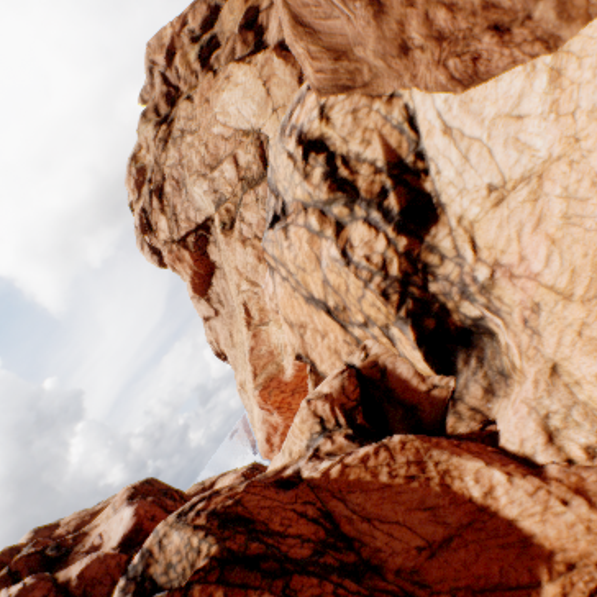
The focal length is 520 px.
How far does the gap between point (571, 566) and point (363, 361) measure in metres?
7.39

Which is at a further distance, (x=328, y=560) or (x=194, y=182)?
(x=194, y=182)

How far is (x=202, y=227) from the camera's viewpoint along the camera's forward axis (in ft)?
108

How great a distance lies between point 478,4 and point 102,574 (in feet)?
158

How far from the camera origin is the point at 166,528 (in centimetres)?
938

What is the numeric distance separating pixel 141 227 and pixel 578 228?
32031 millimetres

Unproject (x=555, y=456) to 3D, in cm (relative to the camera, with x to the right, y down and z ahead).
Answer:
(421, 267, 878)

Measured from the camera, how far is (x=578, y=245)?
9.30 meters

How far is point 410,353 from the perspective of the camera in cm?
1273

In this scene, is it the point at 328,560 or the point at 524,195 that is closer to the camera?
the point at 328,560

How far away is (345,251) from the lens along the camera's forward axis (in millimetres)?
13940

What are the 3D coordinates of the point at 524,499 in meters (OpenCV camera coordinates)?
(3.53, 3.21, 8.25)

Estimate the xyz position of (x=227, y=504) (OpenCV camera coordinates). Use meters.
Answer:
(-1.40, 4.00, 9.65)

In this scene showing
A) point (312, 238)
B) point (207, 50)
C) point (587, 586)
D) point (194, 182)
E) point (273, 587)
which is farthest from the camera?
point (207, 50)

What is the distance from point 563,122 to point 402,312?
15.8ft

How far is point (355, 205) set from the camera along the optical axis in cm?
1405

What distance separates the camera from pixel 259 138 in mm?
27876

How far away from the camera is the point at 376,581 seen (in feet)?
26.4

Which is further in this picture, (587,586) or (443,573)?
(443,573)

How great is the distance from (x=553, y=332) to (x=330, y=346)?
318 inches

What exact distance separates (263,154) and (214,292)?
1110cm

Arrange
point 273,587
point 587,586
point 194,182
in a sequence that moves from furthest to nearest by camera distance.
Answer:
point 194,182 → point 273,587 → point 587,586

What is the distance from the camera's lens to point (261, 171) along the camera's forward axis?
27.7 metres
